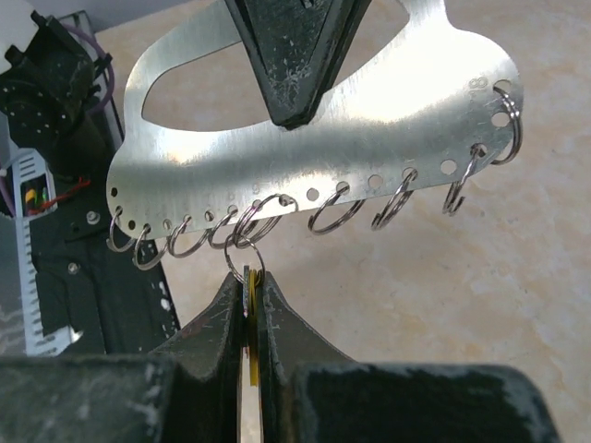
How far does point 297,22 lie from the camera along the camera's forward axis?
12.4cm

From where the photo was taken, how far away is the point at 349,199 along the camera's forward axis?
0.12m

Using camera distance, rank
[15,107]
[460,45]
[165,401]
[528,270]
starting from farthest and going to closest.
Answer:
1. [528,270]
2. [15,107]
3. [460,45]
4. [165,401]

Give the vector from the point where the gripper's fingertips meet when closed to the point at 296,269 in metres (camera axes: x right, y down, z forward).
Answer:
(0.017, 0.021, 0.212)

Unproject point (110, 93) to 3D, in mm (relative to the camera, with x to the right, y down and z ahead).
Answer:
(-221, -153, 460)

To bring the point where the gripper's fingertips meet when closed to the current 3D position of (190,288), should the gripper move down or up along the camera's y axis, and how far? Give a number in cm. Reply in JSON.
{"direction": "down", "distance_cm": 3.9}

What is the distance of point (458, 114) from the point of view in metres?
0.11

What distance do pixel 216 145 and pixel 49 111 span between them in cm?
25.7

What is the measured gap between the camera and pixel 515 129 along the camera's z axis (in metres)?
0.11

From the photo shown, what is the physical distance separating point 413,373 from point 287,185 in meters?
0.10

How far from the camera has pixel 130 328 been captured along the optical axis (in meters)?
0.33

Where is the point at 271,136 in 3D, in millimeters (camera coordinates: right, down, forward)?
(-8, -29, 134)

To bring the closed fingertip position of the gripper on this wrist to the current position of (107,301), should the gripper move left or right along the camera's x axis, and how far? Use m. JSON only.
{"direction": "left", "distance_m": 0.153}

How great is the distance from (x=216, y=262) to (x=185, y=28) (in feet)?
0.81

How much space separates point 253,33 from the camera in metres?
0.13

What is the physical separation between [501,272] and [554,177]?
0.12 metres

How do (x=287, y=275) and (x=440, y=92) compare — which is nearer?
(x=440, y=92)

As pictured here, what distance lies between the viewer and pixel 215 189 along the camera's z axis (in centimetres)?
14.2

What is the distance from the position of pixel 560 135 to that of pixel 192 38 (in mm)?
415

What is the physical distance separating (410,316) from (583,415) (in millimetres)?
131

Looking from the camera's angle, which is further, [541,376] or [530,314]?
[530,314]

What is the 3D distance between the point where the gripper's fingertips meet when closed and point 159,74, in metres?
0.09

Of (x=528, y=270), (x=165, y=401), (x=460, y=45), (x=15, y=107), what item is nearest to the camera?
(x=165, y=401)

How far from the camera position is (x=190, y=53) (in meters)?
0.15

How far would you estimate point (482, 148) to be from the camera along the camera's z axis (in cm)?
11.2

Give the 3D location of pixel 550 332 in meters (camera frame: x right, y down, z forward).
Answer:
(0.199, 0.087, 0.326)
